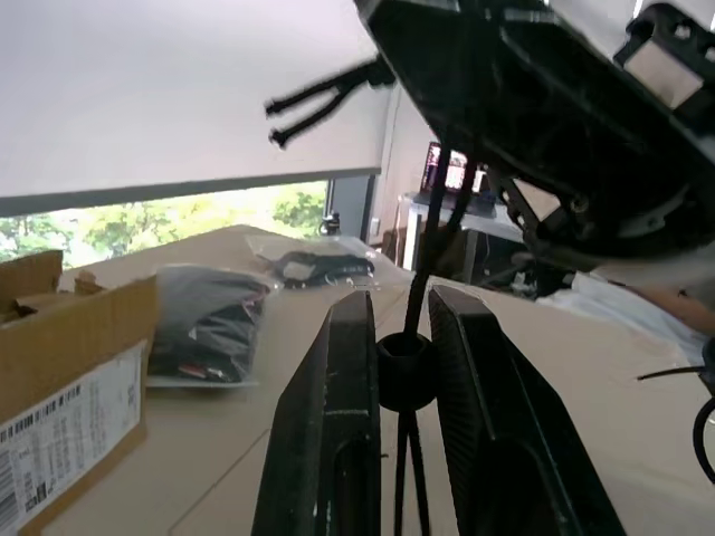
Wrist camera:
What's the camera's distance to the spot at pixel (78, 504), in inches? ~10.1 in
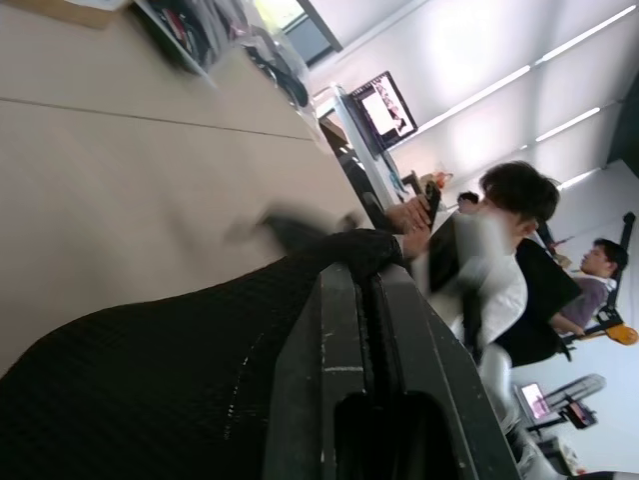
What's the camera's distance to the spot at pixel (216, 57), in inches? ~13.6 in
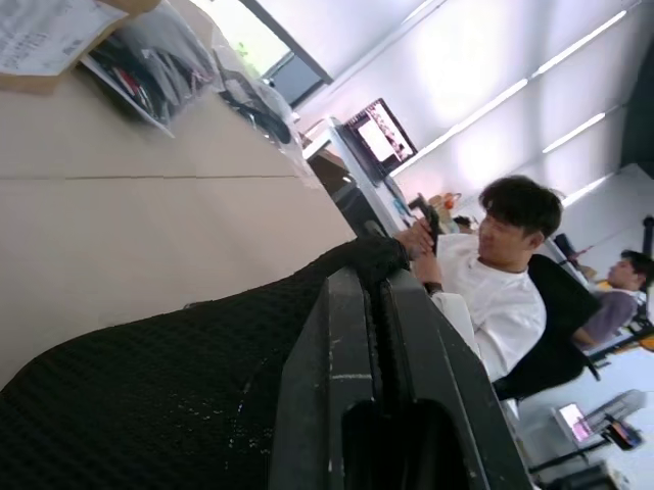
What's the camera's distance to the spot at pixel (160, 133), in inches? ~14.6 in
